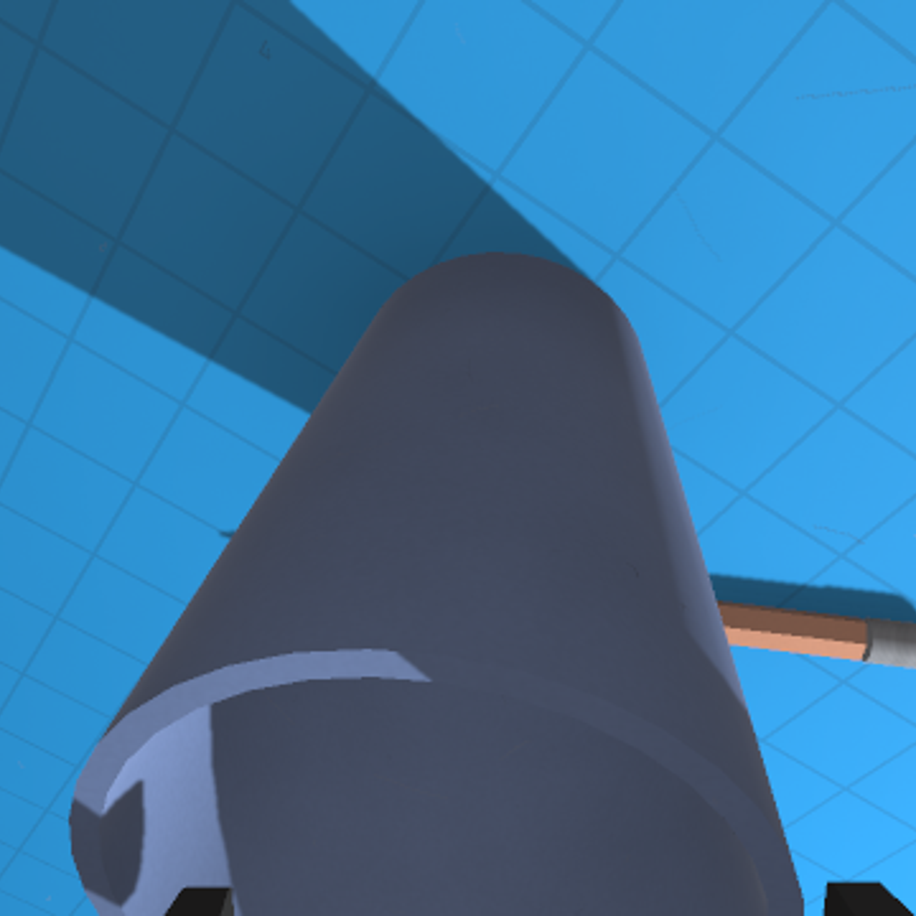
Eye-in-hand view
(1) Which horizontal and vertical shift centers the end effector on the cup at <474, 571>? Tell me briefly.
Solution: 0.6 centimeters left and 4.0 centimeters up should do it.
(2) Is the point at <138, 433> on the gripper's right or left side? Tell me briefly.
Solution: Pretty sure it's left.
(3) Along the tool's up/down axis, how far is the point at <138, 433> from the gripper's pointing line? Tell me briefly.
Solution: Moving 2.3 centimeters up aligns it.
(4) fingertips to the point at <138, 433>, forward component along the gripper's axis only? Tell me briefly.
Solution: Around 9.9 centimeters forward.
